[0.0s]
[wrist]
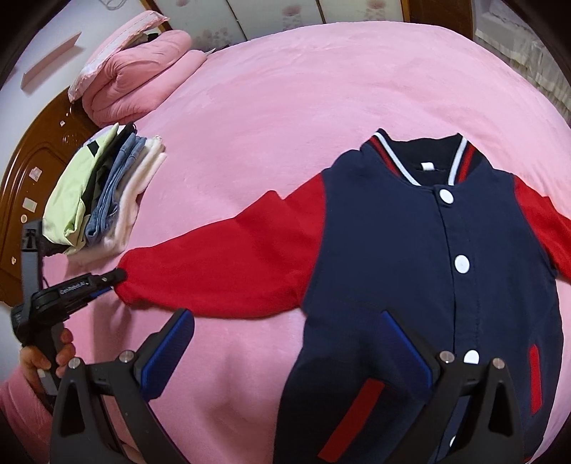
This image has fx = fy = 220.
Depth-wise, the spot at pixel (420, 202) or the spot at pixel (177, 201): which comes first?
The spot at pixel (420, 202).
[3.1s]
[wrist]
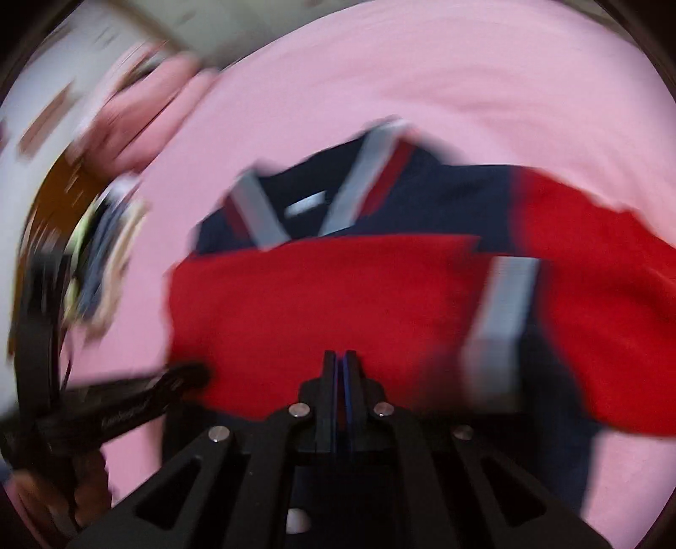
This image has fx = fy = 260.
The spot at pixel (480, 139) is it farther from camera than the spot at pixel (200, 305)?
No.
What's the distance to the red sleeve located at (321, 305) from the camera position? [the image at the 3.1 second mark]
Approximately 13.4 cm.
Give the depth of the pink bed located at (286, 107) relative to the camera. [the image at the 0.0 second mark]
Approximately 32.9 cm.
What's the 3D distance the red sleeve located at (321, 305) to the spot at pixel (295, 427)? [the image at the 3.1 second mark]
Approximately 7.2 cm.
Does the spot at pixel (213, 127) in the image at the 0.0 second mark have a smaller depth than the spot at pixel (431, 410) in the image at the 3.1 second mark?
No.
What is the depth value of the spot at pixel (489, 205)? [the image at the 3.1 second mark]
Approximately 10.9 cm.
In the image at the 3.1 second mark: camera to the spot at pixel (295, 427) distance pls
Approximately 7.1 cm.
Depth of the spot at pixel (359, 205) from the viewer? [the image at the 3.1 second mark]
Approximately 14.2 cm.
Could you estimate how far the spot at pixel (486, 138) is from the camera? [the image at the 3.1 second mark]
Approximately 12.0 cm.
